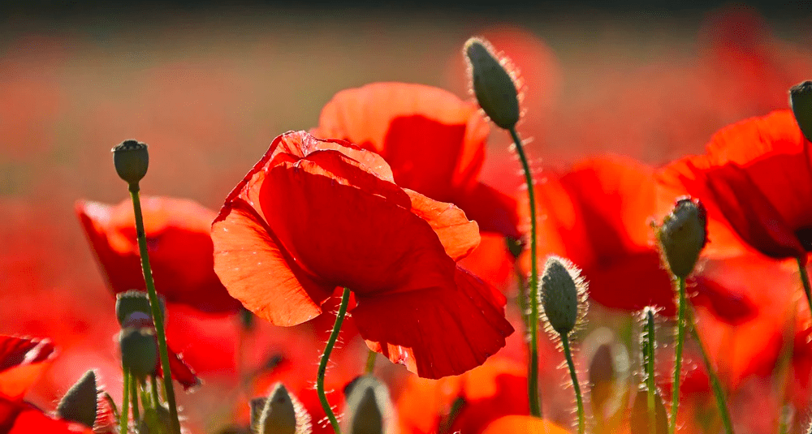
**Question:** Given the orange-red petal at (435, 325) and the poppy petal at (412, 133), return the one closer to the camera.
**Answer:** orange-red petal

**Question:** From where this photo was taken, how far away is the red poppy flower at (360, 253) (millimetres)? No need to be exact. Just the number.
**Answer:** 336

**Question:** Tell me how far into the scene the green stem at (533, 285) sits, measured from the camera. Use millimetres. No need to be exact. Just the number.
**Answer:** 364

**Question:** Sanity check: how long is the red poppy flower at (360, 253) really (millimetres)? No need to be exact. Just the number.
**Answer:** 66

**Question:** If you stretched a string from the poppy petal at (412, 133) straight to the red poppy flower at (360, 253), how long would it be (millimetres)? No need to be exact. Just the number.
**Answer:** 110

